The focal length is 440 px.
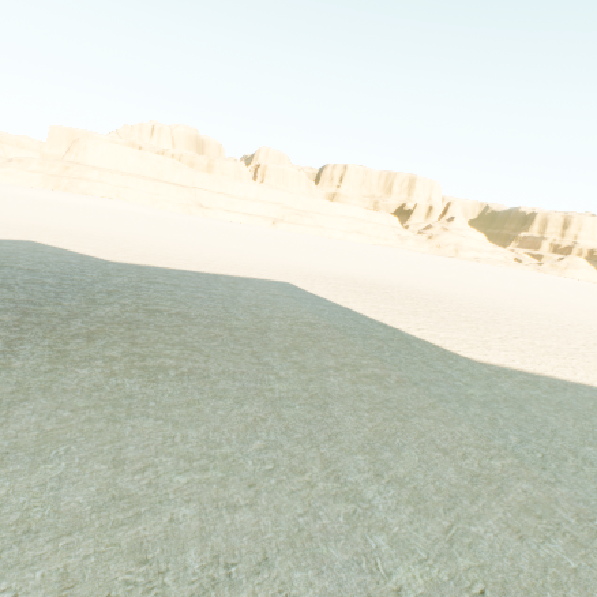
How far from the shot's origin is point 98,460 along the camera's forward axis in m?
3.99

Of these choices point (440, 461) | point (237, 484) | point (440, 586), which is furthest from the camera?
point (440, 461)

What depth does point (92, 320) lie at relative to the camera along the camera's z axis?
27.5 feet

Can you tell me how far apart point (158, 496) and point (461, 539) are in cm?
265

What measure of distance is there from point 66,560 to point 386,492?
2.77 meters

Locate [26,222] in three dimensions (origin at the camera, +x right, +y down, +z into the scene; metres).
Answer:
(-14.52, -3.86, 24.53)

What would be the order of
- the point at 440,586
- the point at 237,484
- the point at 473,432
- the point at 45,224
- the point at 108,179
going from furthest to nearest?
1. the point at 108,179
2. the point at 45,224
3. the point at 473,432
4. the point at 237,484
5. the point at 440,586

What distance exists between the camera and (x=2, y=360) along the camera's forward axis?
19.5ft

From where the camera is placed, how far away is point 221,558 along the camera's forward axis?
9.82 ft

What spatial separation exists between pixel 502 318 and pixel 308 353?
41.2 ft

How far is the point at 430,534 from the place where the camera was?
140 inches

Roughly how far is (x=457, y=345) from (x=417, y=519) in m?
8.23

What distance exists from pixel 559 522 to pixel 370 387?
11.3 feet

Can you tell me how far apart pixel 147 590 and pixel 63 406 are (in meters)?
2.89

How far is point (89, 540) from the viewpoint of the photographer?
9.84ft

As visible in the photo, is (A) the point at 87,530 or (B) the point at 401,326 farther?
(B) the point at 401,326

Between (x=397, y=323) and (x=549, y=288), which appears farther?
(x=549, y=288)

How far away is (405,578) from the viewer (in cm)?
303

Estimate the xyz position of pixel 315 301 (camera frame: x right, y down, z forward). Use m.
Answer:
(0.59, 0.20, 14.50)

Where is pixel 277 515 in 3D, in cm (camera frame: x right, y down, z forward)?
(-18, 187, 354)

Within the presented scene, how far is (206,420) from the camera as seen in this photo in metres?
5.08

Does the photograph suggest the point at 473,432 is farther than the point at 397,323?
No

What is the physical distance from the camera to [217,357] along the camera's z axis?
24.2 ft
